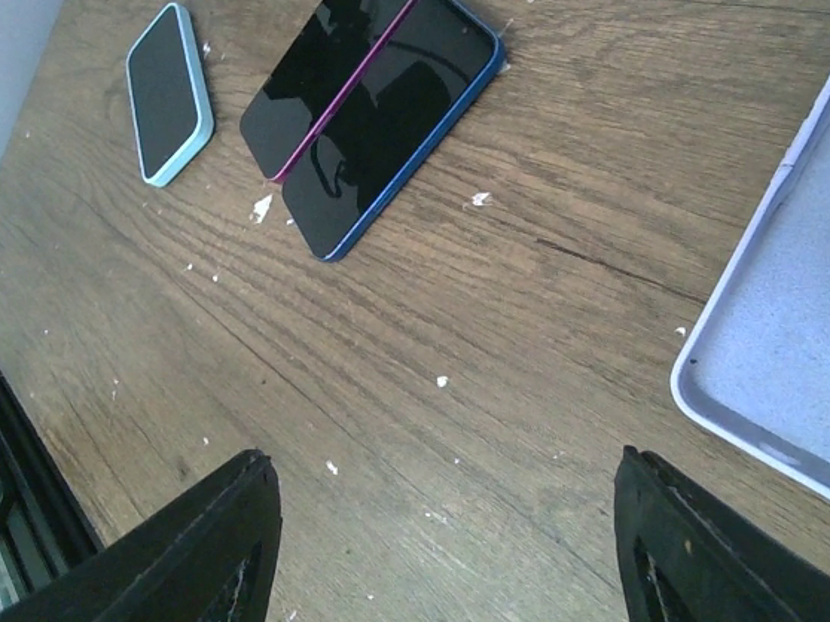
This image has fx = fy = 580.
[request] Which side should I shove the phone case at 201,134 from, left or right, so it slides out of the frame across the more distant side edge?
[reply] left
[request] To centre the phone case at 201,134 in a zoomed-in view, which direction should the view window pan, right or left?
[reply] left
